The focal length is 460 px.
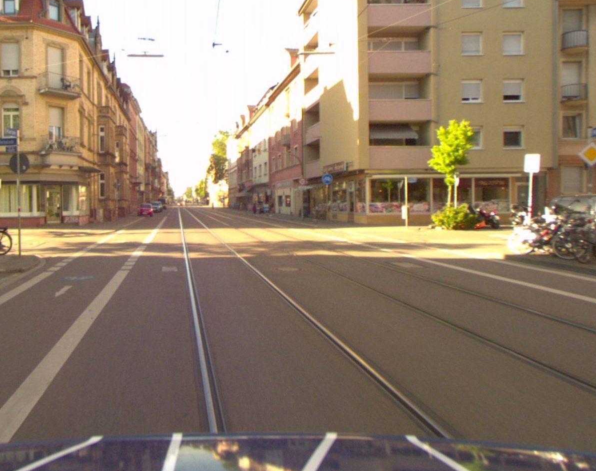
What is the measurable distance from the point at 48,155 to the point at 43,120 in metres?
2.24

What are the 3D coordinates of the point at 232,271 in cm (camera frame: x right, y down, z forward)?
(-161, 83, 1071)

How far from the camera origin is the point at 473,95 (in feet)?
98.0

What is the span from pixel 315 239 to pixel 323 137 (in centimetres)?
1632

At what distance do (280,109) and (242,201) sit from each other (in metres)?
28.1

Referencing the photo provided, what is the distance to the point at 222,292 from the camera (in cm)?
828

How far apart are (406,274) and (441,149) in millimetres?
17062

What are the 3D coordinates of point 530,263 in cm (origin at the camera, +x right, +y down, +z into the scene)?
(532, 61, 1303)

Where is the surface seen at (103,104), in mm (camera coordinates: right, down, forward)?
(-16455, -11081, 35282)

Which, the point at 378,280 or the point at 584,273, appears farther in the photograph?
the point at 584,273

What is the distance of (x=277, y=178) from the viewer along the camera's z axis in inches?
2112

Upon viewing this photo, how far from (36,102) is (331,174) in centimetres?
2041

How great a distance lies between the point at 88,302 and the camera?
23.6ft

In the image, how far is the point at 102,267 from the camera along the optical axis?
1077cm

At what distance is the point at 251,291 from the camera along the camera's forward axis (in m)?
8.50

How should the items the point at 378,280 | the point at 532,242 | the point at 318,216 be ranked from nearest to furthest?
1. the point at 378,280
2. the point at 532,242
3. the point at 318,216

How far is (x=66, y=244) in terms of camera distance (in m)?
16.2

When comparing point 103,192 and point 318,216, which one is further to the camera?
point 318,216

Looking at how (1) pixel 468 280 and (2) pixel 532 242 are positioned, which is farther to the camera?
(2) pixel 532 242

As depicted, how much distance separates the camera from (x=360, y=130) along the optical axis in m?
28.2

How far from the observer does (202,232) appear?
23014 millimetres

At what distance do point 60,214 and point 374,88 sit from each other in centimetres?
2187

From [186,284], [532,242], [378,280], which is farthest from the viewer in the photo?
[532,242]
